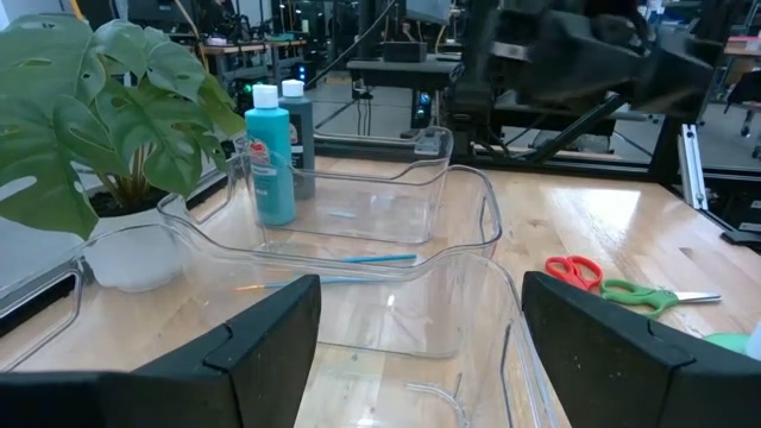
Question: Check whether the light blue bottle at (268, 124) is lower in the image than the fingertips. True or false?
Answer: False.

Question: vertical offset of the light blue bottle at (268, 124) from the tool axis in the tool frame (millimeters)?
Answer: 7mm up.

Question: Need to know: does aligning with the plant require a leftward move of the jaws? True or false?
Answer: True.

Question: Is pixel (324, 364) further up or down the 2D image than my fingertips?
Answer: Down.

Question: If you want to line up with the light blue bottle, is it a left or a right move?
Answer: Left.

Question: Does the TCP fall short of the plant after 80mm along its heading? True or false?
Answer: True.

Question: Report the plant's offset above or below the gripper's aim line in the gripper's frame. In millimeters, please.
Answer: 23mm up.

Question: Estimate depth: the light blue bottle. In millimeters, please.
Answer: Around 432mm.

